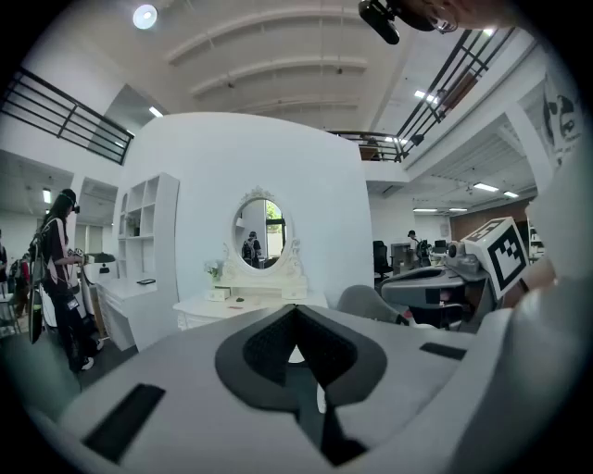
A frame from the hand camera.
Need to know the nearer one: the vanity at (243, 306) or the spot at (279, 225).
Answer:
vanity at (243, 306)
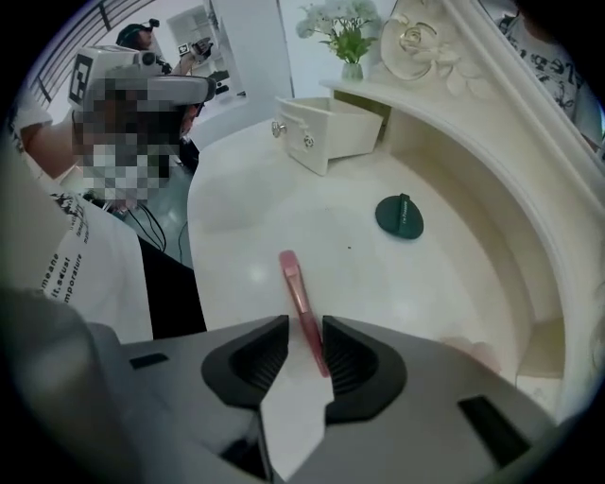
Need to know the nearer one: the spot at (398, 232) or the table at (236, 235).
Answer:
spot at (398, 232)
